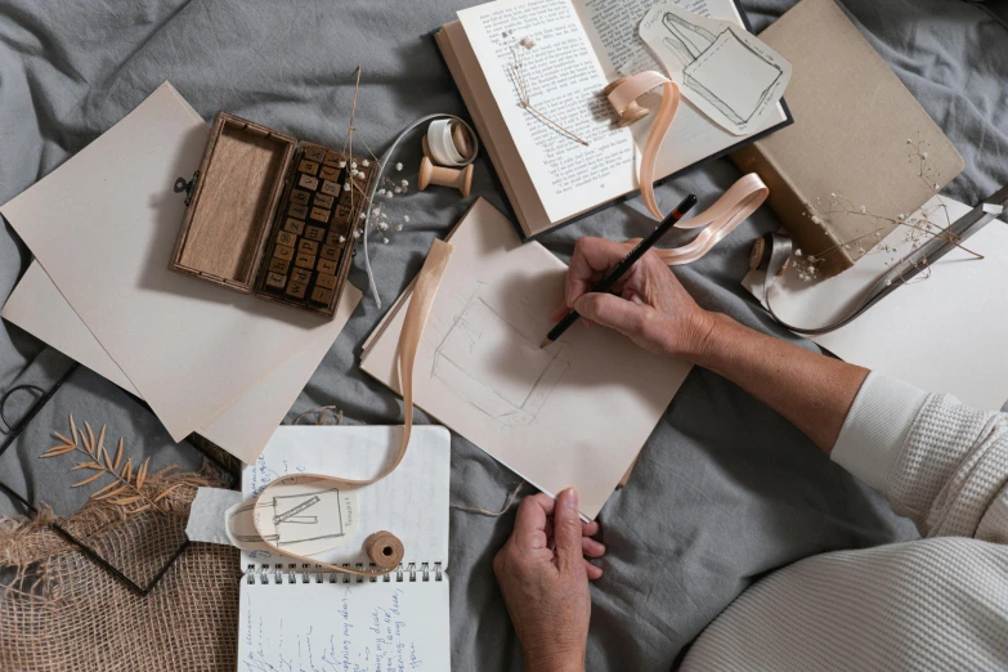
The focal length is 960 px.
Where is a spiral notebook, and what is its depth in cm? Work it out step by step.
Pixel: (339, 599)
Edges: (321, 668), (390, 429)
Apparent size = √((390 − 321)² + (668 − 429)²) = 249 px
True size ≈ 18.6 cm
Depth = focal length × true size ÷ apparent size = 960 × 18.6 ÷ 249 = 71.7 cm
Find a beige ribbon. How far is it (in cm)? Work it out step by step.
Pixel: (407, 358)
Edges: (327, 567), (446, 245)
Apparent size = √((446 − 327)² + (567 − 245)²) = 343 px
True size ≈ 25.8 cm
Depth = focal length × true size ÷ apparent size = 960 × 25.8 ÷ 343 = 72.2 cm
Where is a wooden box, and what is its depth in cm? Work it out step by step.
Pixel: (272, 215)
Edges: (179, 179), (352, 256)
Apparent size = √((352 − 179)² + (256 − 179)²) = 189 px
True size ≈ 13.9 cm
Depth = focal length × true size ÷ apparent size = 960 × 13.9 ÷ 189 = 70.6 cm
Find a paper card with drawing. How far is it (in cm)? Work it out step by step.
Pixel: (527, 380)
Edges: (442, 287), (632, 460)
Apparent size = √((632 − 442)² + (460 − 287)²) = 257 px
True size ≈ 19.9 cm
Depth = focal length × true size ÷ apparent size = 960 × 19.9 ÷ 257 = 74.3 cm
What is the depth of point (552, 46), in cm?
72.7
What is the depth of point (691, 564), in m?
0.72
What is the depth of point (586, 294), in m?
0.71
